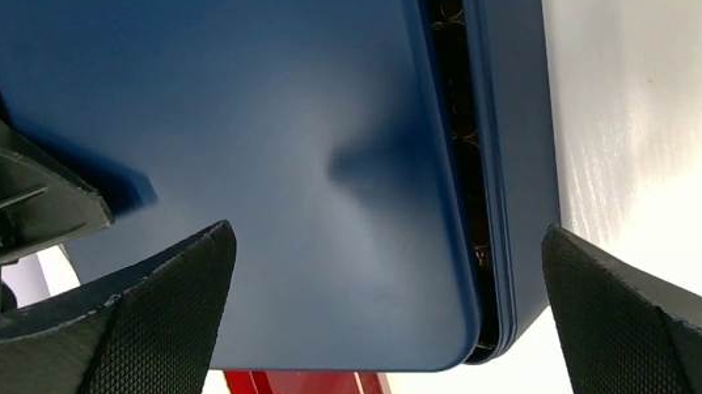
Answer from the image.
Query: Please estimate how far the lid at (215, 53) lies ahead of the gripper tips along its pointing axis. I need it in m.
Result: 0.059 m.
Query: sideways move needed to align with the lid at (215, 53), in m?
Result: Left 0.058 m.
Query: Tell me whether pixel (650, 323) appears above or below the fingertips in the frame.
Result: Below.
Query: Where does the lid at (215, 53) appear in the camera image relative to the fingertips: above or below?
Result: Above.
